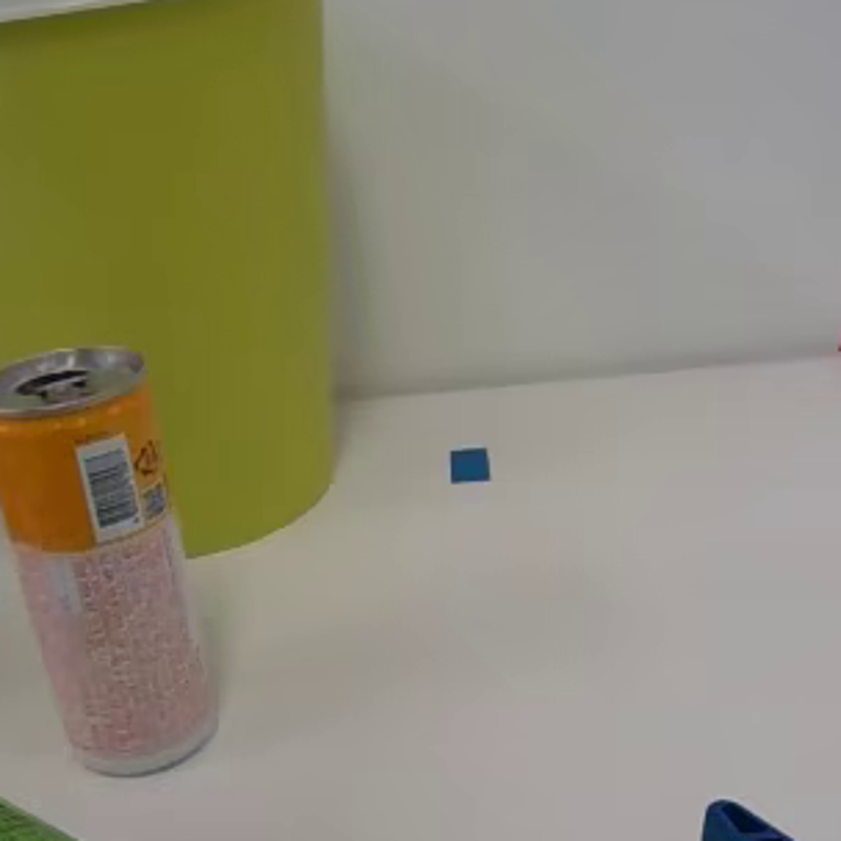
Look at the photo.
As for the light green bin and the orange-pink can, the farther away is the light green bin.
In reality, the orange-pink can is five centimetres wide.
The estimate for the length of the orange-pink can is fourteen centimetres.
